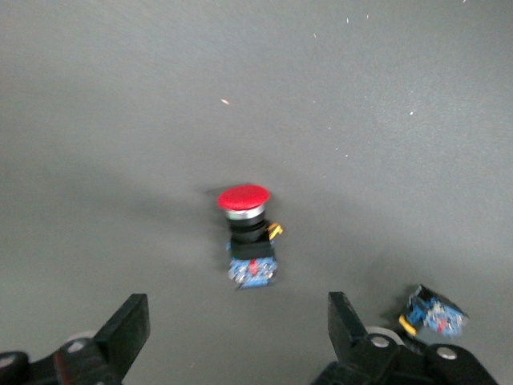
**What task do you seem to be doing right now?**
I seem to be reaching towards small electrical parts on a grey surface, perhaps to pick one up, though the photo doesn't make the exact task certain.

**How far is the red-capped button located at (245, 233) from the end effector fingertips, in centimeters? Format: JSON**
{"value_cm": 7.4}

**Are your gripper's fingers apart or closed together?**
My gripper's fingers are apart, with a wide gap between them.

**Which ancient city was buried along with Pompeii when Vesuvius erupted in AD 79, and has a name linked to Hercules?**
Herculaneum

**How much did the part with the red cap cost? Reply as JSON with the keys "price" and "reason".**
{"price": null, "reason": "The photo doesn't show what the part cost, so I can't tell."}

